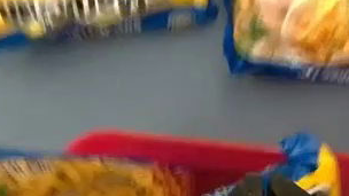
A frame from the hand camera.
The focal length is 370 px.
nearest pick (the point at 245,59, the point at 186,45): The point at 245,59.
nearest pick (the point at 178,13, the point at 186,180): The point at 186,180.
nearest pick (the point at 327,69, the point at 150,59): The point at 327,69.
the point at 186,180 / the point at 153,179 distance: 3.4cm.
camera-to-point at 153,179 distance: 14.3cm.
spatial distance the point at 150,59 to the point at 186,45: 2.1cm.
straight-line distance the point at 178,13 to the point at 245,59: 4.5cm.
